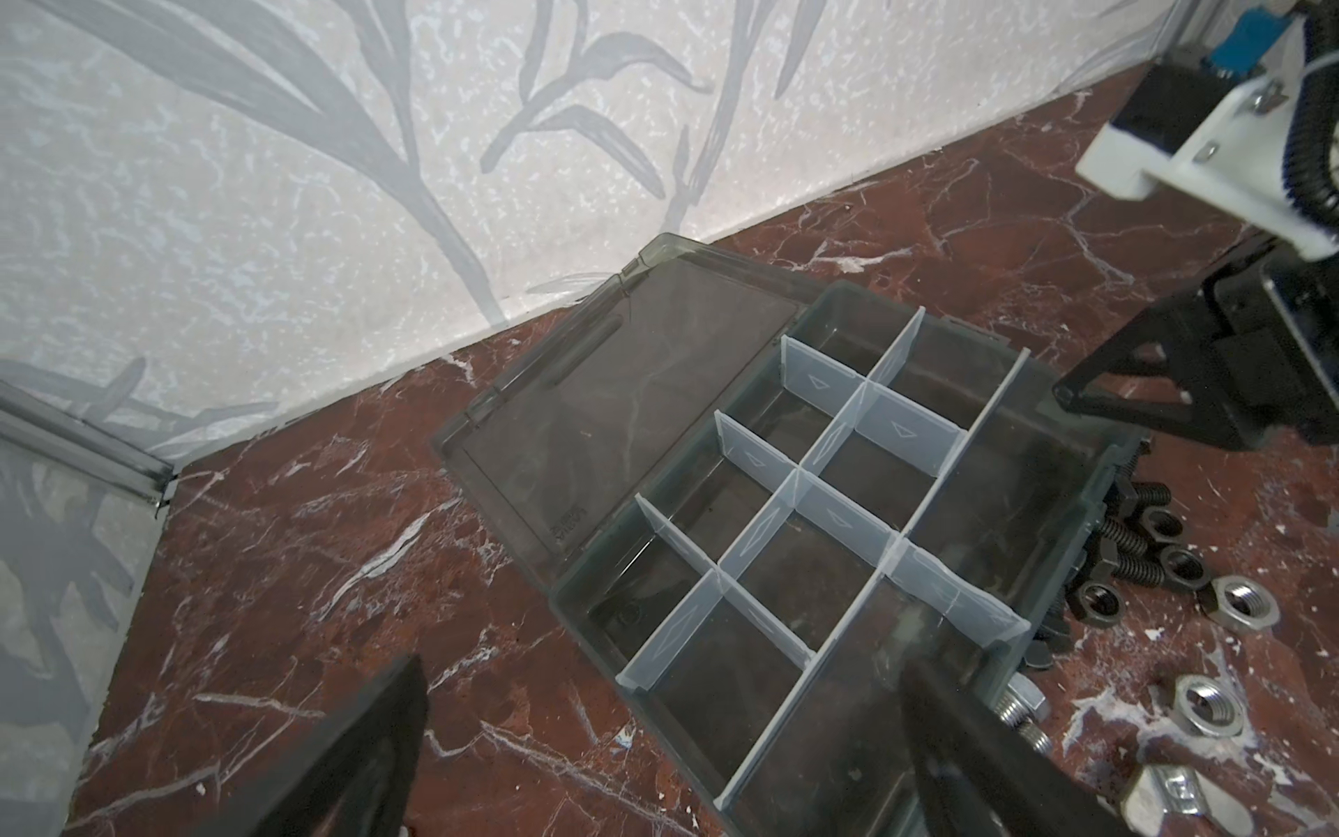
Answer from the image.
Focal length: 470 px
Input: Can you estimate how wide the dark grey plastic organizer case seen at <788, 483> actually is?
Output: Roughly 40.5 centimetres.
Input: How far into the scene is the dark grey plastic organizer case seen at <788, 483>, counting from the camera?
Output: The camera is 28.4 centimetres from the dark grey plastic organizer case seen at <788, 483>.
